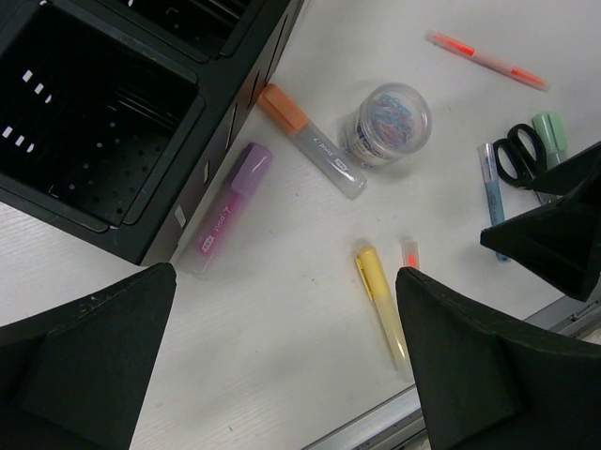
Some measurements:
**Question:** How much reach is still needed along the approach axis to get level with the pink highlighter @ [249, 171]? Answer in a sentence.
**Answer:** The approach-axis offset between the TCP and the pink highlighter is 13.7 cm.

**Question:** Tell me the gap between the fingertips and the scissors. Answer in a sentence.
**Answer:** The distance separating the scissors from the fingertips is 34.2 cm.

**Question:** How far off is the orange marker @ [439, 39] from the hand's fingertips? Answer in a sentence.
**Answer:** The distance separating the orange marker @ [439, 39] from the fingertips is 32.9 cm.

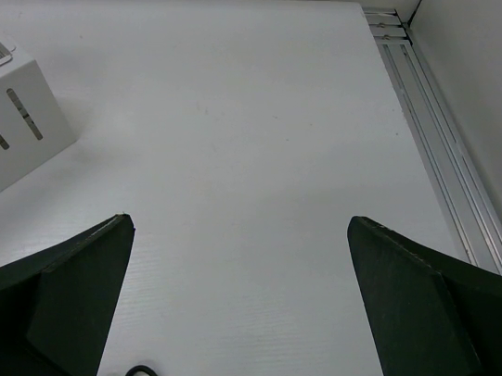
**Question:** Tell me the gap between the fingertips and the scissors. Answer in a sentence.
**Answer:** The distance separating the scissors from the fingertips is 23.3 cm.

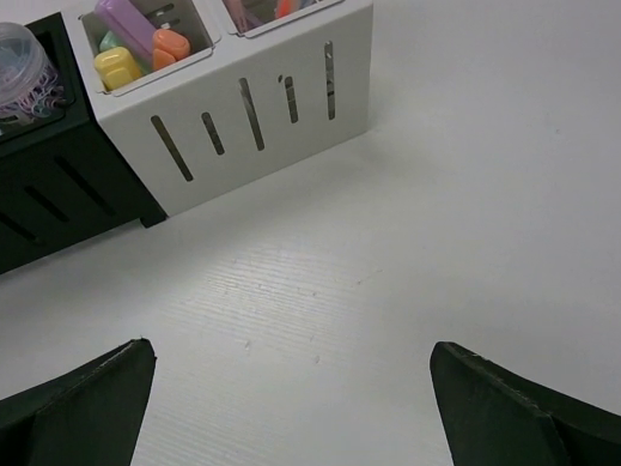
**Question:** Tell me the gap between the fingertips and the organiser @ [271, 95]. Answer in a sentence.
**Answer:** The distance separating the organiser @ [271, 95] from the fingertips is 23.4 cm.

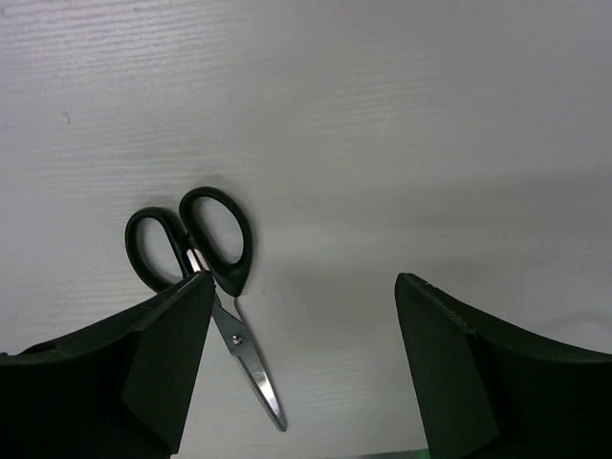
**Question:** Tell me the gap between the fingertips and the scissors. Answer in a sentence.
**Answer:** The distance separating the scissors from the fingertips is 7.2 cm.

